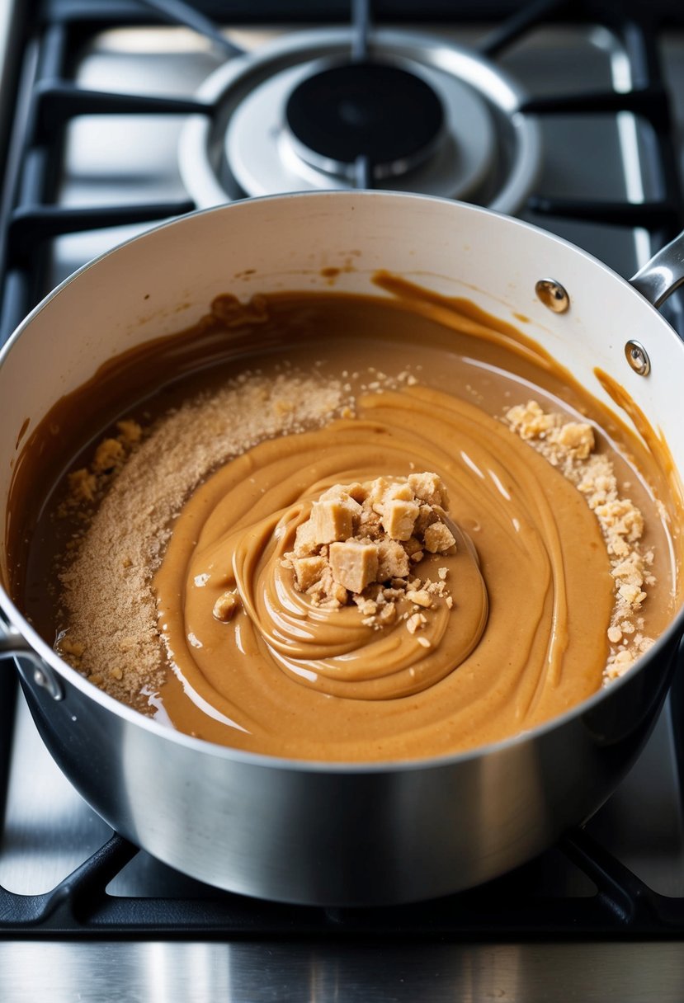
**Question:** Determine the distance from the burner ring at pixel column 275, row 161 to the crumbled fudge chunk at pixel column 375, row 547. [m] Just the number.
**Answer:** 0.196

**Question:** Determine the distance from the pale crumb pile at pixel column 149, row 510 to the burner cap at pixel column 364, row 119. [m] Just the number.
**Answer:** 0.182

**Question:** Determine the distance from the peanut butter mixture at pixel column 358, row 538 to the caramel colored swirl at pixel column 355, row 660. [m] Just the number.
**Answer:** 0.040

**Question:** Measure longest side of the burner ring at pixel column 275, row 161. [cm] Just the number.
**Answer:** 14.0

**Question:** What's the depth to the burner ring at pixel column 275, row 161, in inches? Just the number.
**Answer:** 26.3

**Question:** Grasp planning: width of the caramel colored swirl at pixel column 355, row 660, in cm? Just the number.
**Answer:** 14.6

